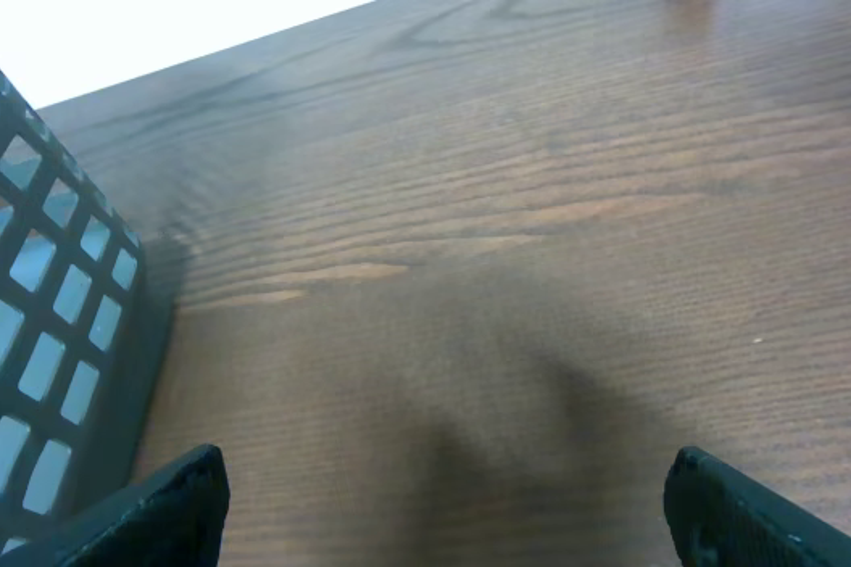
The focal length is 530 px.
the grey basket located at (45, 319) offset from the fingertips along pointing direction:
11.0 cm
left/right shift for the grey basket:
Left 15.7 cm
